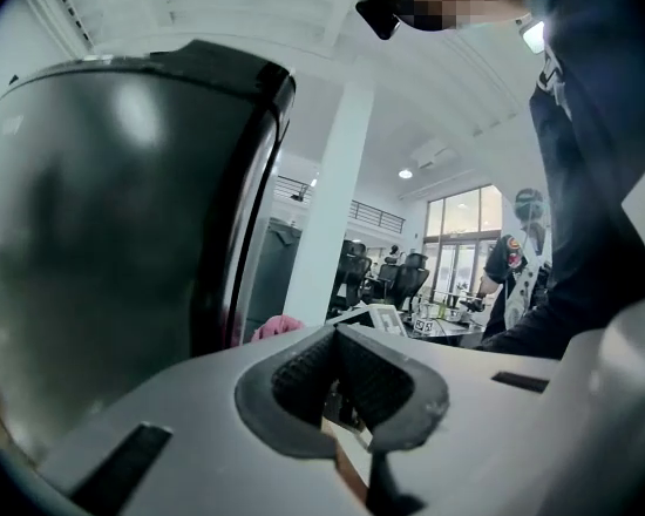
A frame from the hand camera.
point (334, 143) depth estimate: 928 mm
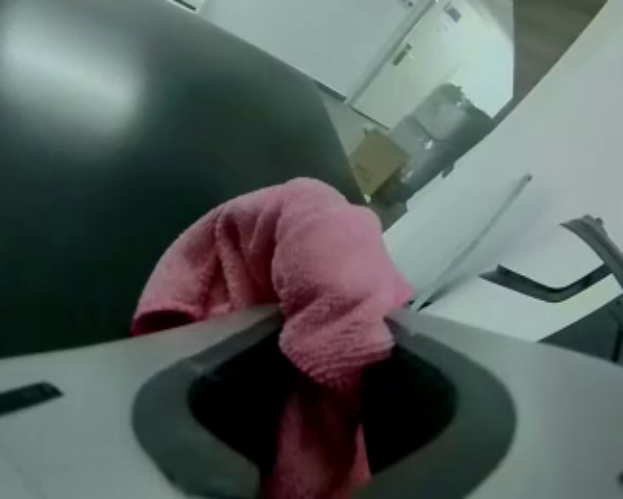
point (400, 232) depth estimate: 1173 mm
